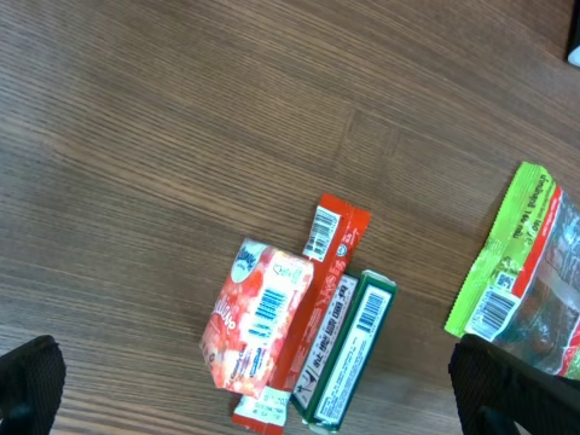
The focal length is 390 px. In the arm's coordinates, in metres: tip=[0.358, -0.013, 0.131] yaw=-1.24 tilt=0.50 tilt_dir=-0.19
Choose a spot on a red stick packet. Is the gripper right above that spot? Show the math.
Red stick packet: pixel (340, 222)
Where the gripper would land: (193, 267)
Gap right in the picture ≈ 0.092 m
Gap up in the picture ≈ 0.027 m
Picture right, in the arm's axes = (cos(yaw), sin(yaw)) = (cos(-1.24), sin(-1.24)) = (0.325, -0.946)
Picture up, in the arm's axes = (-sin(yaw), cos(yaw)) = (0.946, 0.325)
Move = gap right * picture right + gap up * picture up = 0.092 * (0.325, -0.946) + 0.027 * (0.946, 0.325) = (0.055, -0.078) m
Goal = tip + move = (0.358, -0.013) + (0.055, -0.078) = (0.413, -0.091) m
Distance to move = sqrt(0.055^2 + (-0.078)^2) = 0.095 m
Lined up (within 0.02 m)? 0.095 >= 0.02, so no
